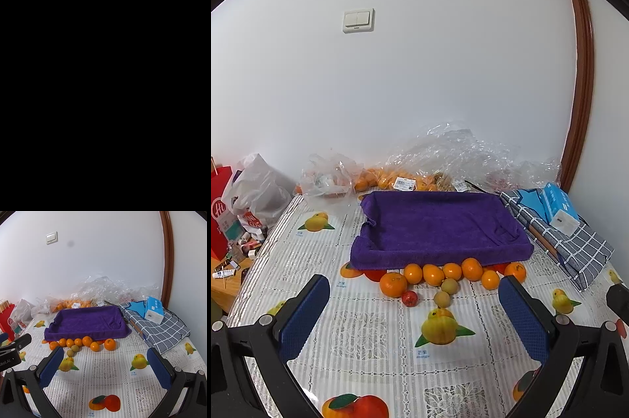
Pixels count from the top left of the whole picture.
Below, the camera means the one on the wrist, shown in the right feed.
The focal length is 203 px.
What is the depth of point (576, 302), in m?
0.28
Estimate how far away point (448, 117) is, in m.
0.56
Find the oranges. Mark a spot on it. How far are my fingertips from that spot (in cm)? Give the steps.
Where the fingertips would meet: pixel (414, 271), depth ≈ 13.1 cm
Oranges: pixel (434, 275), depth ≈ 31.3 cm
Forward = object depth − fingertip depth = 31.3 − 13.1 = 18.2 cm
Right of the fingertips ≈ 3.3 cm
Down from the fingertips ≈ 5.5 cm
Total distance = √(forward² + right² + down²) = √(18.2² + 3.3² + 5.5²) = 19.3 cm
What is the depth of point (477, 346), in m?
0.23
